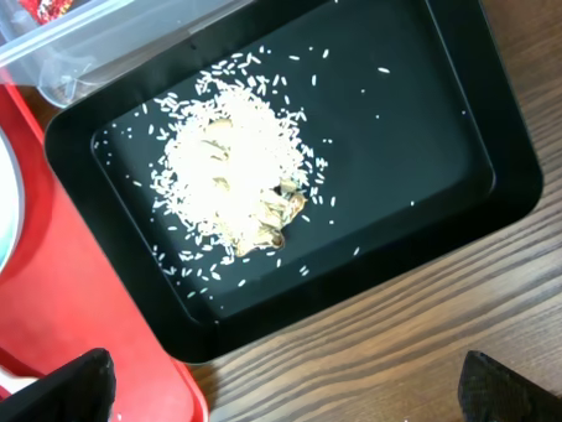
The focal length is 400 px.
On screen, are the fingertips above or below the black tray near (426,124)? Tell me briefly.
The fingertips appear below the black tray near (426,124) in the photo.
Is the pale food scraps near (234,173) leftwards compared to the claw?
yep
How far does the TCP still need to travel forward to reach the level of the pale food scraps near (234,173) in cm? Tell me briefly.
Something like 19.1 centimeters.
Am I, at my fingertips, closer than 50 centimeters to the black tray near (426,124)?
yep
